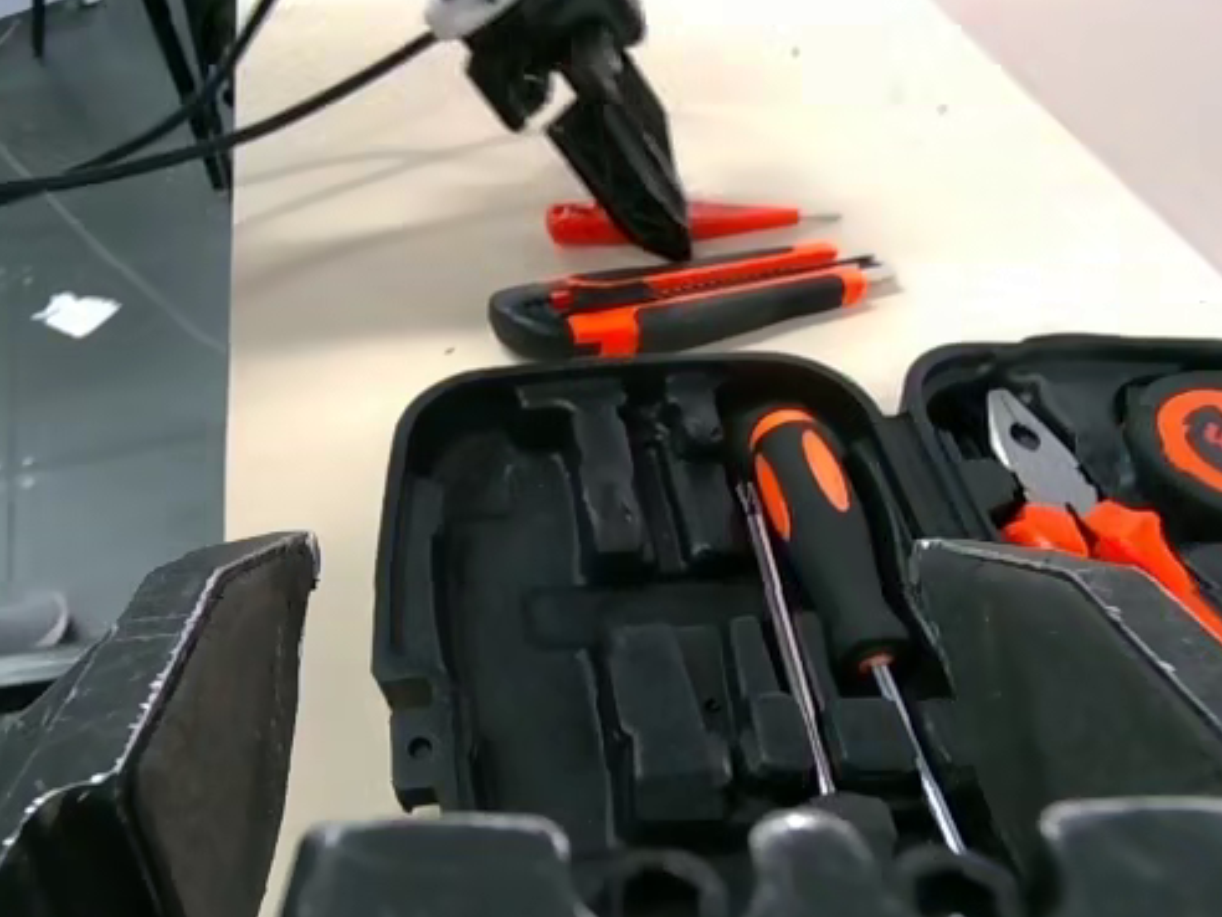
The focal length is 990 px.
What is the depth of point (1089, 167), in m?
0.413
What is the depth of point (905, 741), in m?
0.220
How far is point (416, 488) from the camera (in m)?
0.262
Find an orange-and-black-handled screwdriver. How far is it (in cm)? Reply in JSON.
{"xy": [798, 460], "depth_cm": 27.1}
